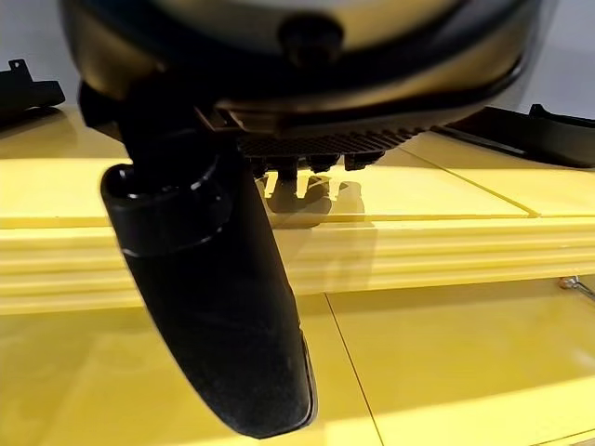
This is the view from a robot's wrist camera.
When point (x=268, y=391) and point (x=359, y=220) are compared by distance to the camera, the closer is point (x=268, y=391).
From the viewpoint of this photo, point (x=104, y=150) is 0.208 m away.
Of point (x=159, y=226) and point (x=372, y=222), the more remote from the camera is point (x=372, y=222).
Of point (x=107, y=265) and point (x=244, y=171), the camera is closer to point (x=244, y=171).
